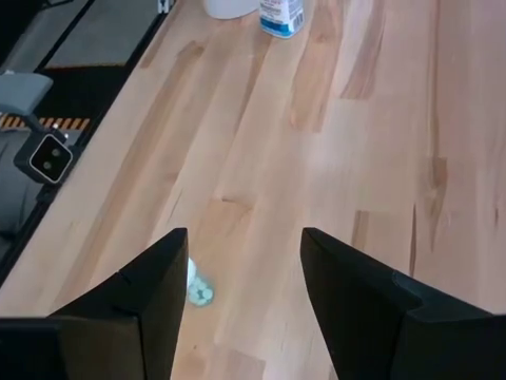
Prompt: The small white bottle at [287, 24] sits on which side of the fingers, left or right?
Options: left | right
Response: right

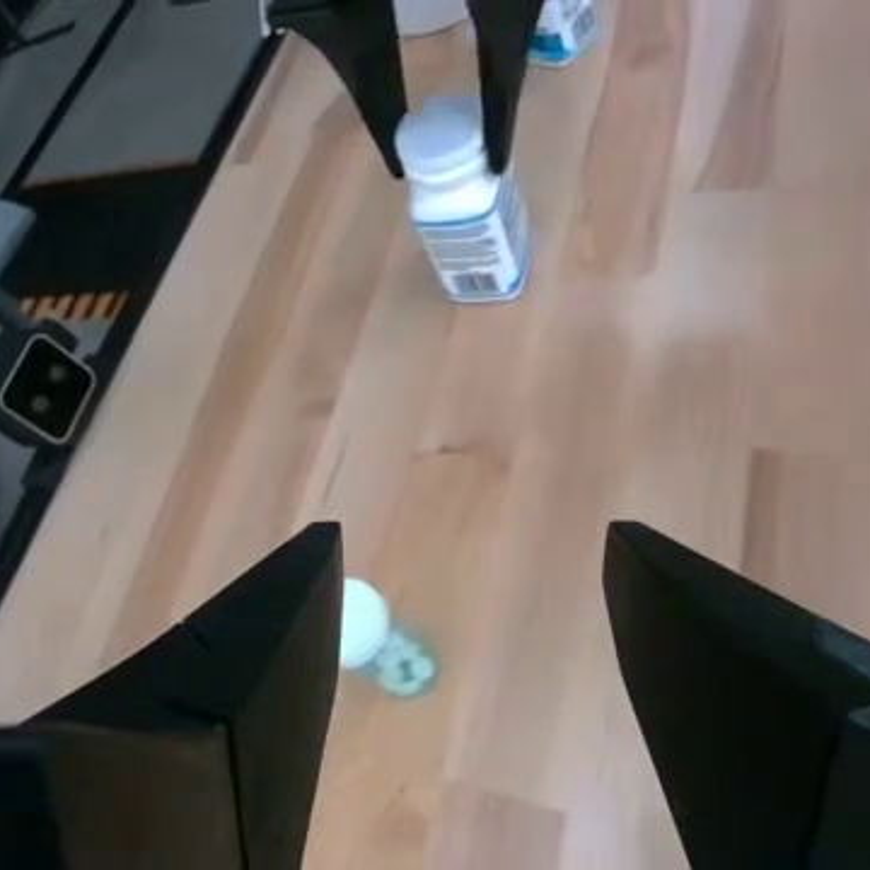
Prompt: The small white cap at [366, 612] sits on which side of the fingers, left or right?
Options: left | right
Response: left

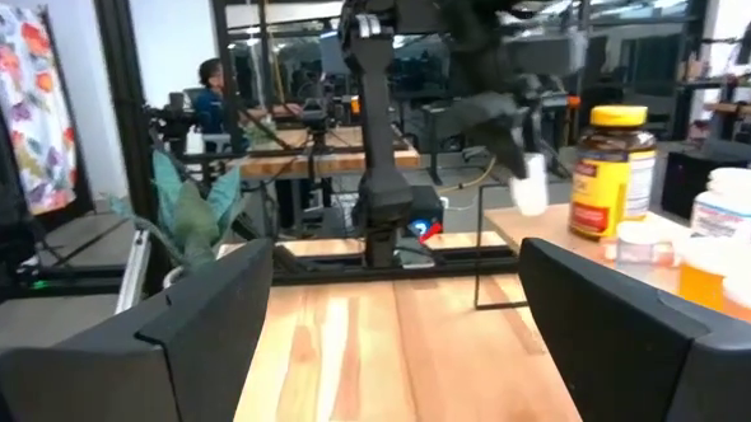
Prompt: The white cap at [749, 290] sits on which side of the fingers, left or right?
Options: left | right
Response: right

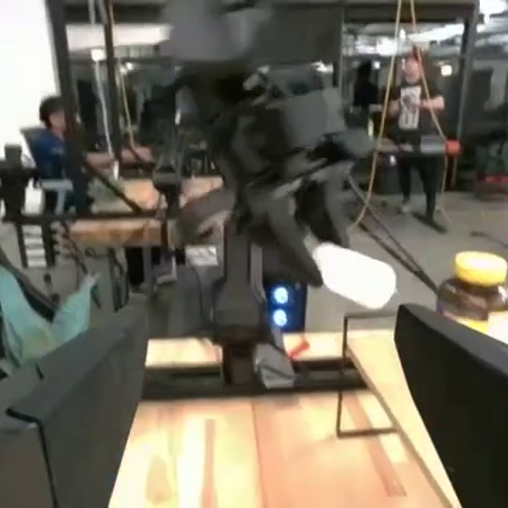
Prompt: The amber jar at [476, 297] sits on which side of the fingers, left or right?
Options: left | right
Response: right

